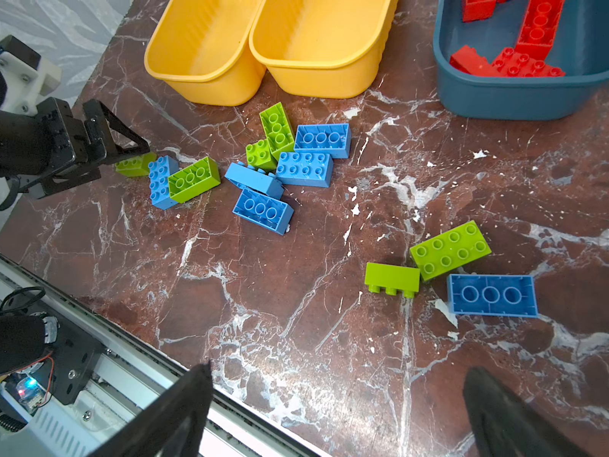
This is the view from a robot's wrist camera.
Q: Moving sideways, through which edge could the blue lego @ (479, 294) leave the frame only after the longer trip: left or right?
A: left
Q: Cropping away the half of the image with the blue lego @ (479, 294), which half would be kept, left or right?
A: left
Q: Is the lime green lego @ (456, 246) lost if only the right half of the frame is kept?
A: no
